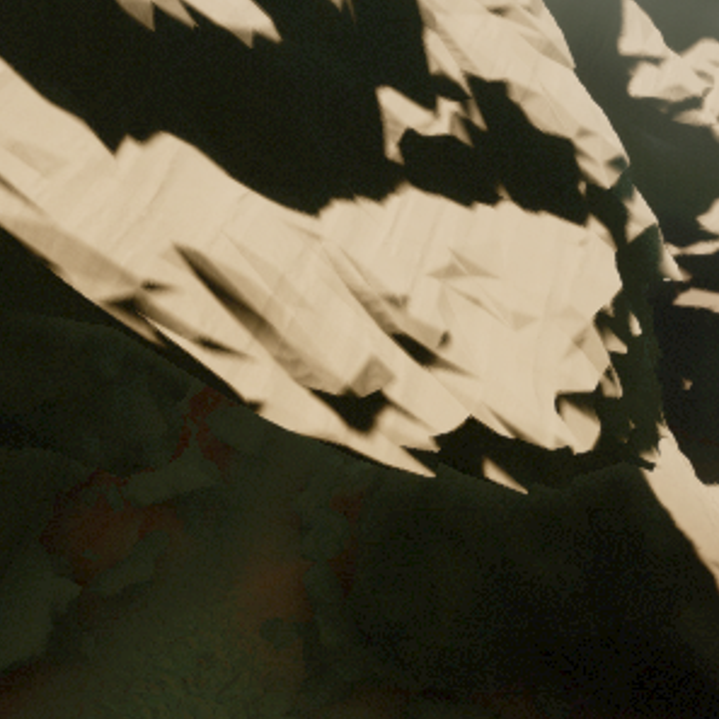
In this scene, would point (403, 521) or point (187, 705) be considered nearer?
point (187, 705)

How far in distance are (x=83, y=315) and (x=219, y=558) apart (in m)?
17.2

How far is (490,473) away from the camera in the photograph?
49.6 ft

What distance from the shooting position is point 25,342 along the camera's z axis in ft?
60.5

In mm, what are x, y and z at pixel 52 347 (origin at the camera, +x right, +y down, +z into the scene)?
(-6498, -307, 18687)

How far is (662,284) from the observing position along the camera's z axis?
55745mm

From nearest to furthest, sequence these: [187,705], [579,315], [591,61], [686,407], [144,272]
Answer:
[144,272] < [579,315] < [187,705] < [591,61] < [686,407]

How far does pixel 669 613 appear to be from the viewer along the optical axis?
26.9m

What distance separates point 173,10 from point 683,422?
188ft

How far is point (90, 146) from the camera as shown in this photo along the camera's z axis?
14626 mm

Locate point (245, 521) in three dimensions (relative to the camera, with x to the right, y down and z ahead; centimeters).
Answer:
(-424, 652, 3309)

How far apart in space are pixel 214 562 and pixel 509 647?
11238mm

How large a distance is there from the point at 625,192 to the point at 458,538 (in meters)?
14.4

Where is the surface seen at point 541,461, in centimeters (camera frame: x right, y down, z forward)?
(394, 217, 1617)

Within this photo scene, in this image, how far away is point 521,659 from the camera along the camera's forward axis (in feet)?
91.7

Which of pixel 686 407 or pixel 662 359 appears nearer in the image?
pixel 662 359

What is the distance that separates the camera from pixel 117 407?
63.0 ft

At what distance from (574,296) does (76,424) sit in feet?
37.3

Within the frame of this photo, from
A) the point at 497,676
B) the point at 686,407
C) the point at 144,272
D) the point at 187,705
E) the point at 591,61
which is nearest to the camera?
the point at 144,272

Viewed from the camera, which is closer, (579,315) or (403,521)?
(579,315)

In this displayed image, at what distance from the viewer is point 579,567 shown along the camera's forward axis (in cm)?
2743

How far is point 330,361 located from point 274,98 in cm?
588

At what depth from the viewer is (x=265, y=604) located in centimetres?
2875
